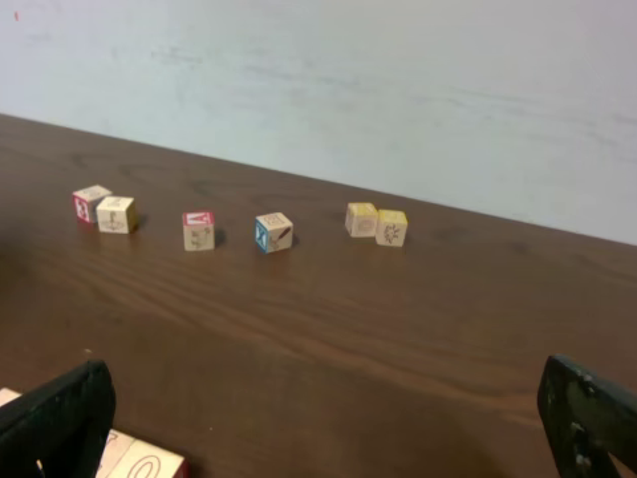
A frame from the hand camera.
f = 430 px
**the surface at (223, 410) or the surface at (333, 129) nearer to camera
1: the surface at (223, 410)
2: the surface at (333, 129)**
1: the surface at (223, 410)

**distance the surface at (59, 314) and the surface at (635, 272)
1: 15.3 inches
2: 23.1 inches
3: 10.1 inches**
2: 23.1 inches

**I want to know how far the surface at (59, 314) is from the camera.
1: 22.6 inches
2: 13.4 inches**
2: 13.4 inches

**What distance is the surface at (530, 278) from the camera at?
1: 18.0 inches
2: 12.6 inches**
1: 18.0 inches

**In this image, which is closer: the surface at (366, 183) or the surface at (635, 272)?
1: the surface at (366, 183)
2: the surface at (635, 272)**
2: the surface at (635, 272)

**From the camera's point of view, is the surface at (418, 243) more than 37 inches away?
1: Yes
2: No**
2: No

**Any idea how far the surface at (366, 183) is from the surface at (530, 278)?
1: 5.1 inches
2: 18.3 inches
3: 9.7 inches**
3: 9.7 inches

